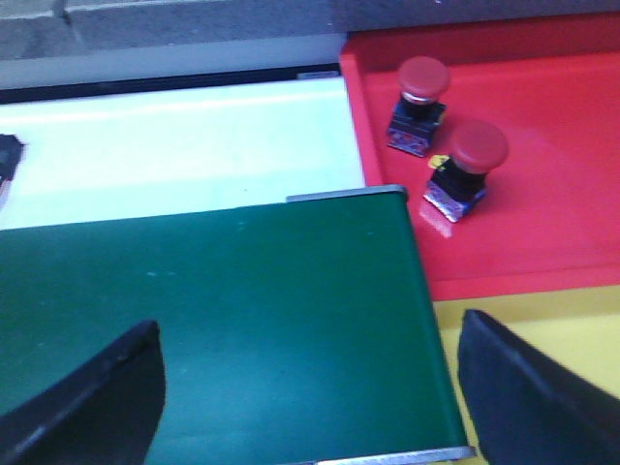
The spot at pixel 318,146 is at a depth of 41.2 cm.
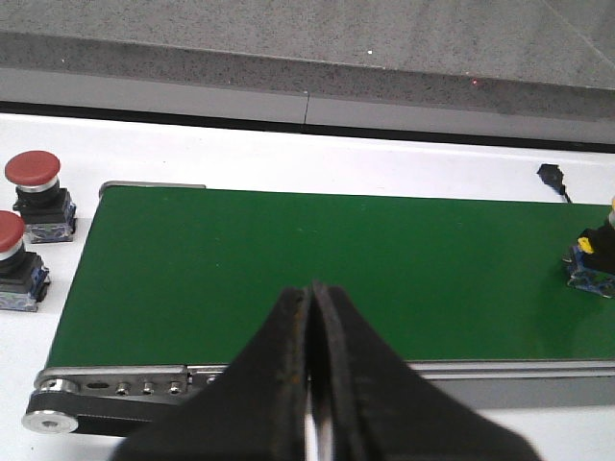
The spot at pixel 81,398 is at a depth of 25.2 cm.
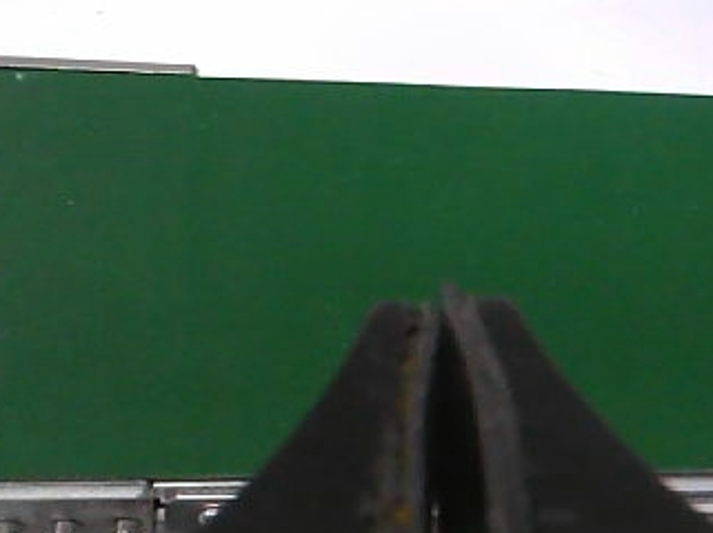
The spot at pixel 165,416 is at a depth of 29.7 cm.
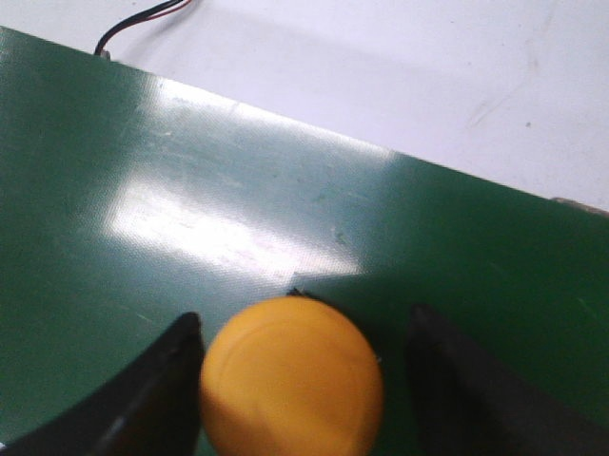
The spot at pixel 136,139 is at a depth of 18.3 cm.
